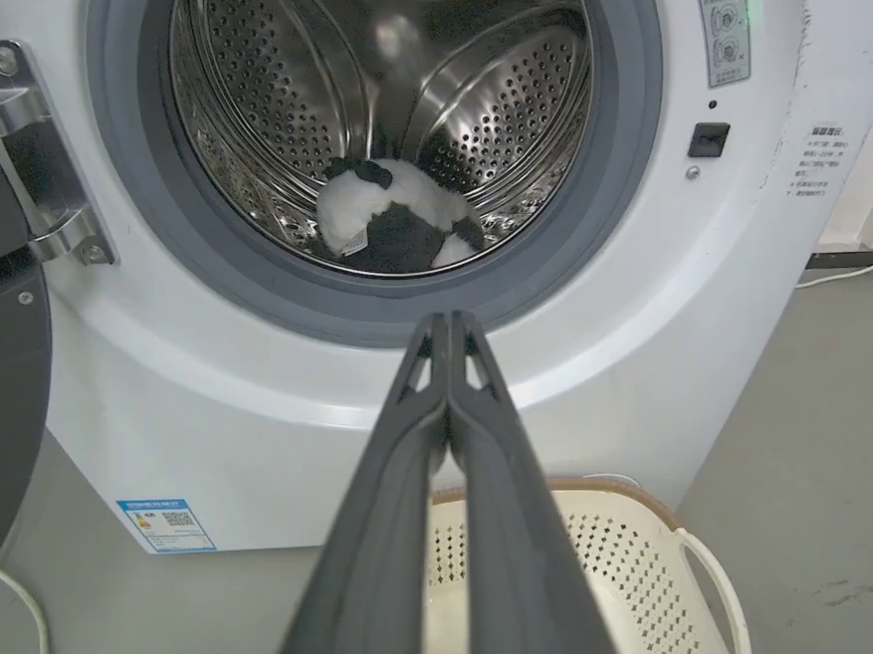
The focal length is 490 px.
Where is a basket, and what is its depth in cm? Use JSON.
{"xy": [634, 548], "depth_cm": 50.1}
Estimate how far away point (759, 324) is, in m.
0.395
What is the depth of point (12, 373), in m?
0.289
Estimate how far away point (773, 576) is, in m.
0.572
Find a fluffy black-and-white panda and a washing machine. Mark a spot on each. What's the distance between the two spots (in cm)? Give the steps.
Fluffy black-and-white panda: at (399, 228), depth ~ 50.4 cm
Washing machine: at (99, 104), depth ~ 28.7 cm
Difference in the image plane ~ 15.7 cm
Depth difference = 50.4 - 28.7 = 21.7 cm
Total distance = sqrt(difference in the image plane**2 + depth difference**2) = sqrt(15.7**2 + 21.7**2) = 26.8 cm
